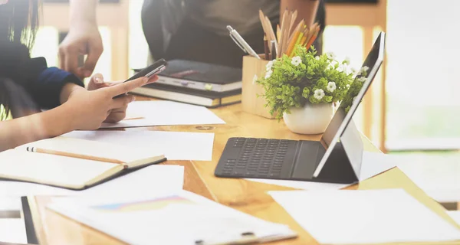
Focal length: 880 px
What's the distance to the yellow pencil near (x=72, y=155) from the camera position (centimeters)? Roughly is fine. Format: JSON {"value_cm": 128}
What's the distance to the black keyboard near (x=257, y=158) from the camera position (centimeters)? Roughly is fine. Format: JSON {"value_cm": 129}
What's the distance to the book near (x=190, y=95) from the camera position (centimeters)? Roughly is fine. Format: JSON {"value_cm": 170}
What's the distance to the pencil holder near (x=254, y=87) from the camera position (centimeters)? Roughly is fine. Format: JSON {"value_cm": 159}
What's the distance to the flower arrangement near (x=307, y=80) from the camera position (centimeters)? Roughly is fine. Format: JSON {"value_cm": 143}
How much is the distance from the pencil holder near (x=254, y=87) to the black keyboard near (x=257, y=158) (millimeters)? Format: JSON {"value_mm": 319}
